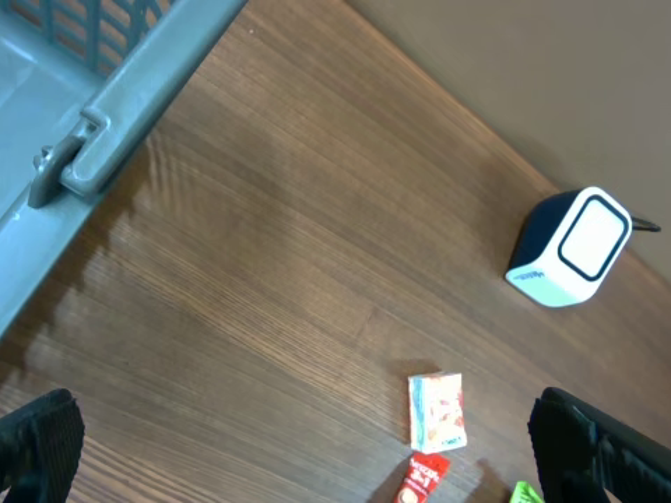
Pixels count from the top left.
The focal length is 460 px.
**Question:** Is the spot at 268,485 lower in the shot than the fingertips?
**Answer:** yes

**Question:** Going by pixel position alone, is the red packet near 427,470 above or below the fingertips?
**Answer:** below

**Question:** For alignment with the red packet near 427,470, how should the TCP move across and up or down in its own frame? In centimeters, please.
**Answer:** 11.7 to the right; 31.8 down

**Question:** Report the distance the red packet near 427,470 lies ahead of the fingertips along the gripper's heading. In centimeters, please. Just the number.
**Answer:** 23.6

